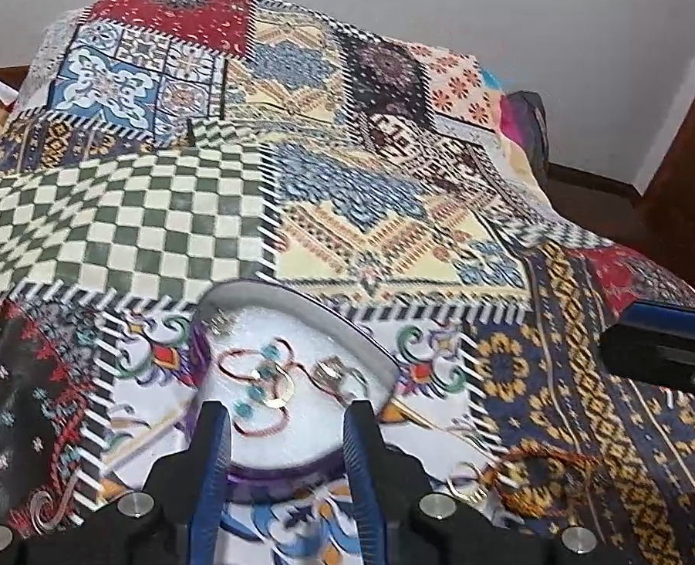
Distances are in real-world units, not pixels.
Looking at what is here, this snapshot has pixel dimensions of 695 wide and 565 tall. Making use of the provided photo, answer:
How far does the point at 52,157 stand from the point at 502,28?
154.1 centimetres

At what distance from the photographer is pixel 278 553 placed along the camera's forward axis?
0.535ft

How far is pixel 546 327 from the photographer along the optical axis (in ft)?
1.01

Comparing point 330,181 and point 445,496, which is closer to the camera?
point 445,496

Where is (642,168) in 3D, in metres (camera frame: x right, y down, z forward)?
(1.487, -0.567, 1.987)

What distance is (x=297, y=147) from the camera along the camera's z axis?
36.7 centimetres

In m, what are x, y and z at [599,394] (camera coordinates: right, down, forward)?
(0.179, 0.075, 0.292)

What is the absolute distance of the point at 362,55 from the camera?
685 millimetres

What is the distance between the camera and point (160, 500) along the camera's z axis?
7.6cm

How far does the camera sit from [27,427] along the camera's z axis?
0.580 ft

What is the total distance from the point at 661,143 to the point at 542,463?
88.91 inches

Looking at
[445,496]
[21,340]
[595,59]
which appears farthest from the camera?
[595,59]

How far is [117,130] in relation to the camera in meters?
0.44

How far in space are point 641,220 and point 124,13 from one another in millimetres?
2265

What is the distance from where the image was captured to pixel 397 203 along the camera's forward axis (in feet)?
1.08

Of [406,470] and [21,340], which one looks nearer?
[406,470]

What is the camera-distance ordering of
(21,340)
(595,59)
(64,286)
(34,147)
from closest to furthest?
(21,340)
(64,286)
(34,147)
(595,59)

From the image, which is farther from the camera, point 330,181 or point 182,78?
point 182,78

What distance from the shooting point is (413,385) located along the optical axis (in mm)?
257

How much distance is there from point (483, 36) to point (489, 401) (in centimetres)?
154.4

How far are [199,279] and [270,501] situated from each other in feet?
0.43

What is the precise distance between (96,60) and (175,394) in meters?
0.46

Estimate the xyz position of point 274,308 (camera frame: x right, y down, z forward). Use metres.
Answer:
(-0.036, 0.013, 0.234)
